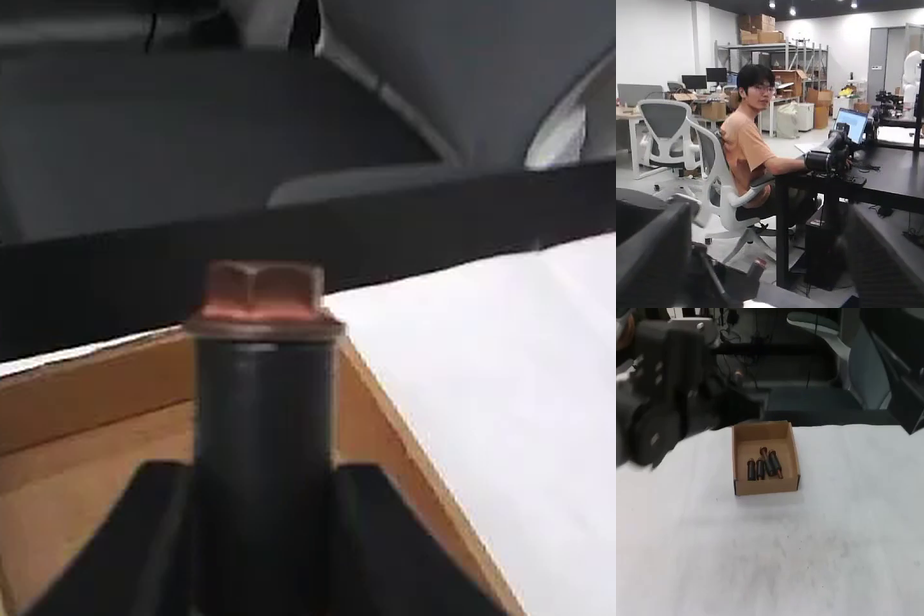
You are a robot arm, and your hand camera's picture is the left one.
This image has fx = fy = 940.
- Guess how far the grey office chair @ <212, 129> is from the lens.
(A) 0.996 m
(B) 0.523 m
- A
- Guess how far the black sleeve @ <262, 438> is from the lens.
(A) 0.109 m
(B) 0.230 m
- A
- Guess how far the point at <369, 315> is from the lens.
(A) 0.446 m
(B) 1.736 m
(C) 0.880 m
(D) 0.226 m
- A
- Guess how far the point at <340, 113> is from the lens.
(A) 0.761 m
(B) 1.072 m
- B
